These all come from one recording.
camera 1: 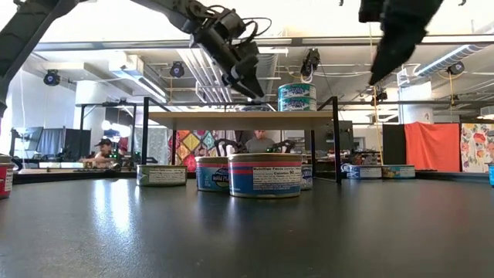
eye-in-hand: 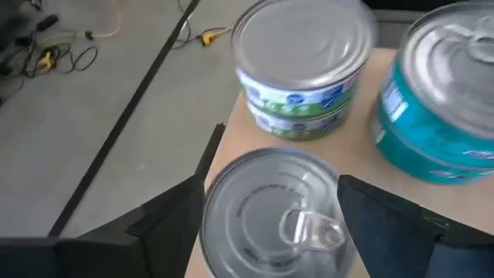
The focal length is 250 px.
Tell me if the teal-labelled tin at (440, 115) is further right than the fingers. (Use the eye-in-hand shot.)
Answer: yep
